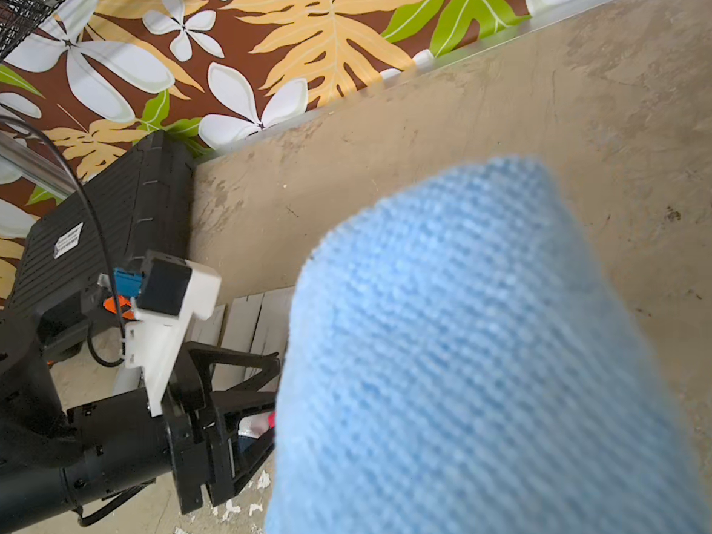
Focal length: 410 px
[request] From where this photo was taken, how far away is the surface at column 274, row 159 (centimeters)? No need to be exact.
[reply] 57 cm
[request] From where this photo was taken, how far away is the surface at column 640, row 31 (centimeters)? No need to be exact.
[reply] 38 cm
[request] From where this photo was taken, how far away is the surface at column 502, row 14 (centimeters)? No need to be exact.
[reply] 47 cm
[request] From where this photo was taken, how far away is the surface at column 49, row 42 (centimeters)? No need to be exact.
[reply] 54 cm
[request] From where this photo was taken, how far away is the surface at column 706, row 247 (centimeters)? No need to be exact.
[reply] 29 cm
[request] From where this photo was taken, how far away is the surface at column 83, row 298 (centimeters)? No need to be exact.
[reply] 52 cm
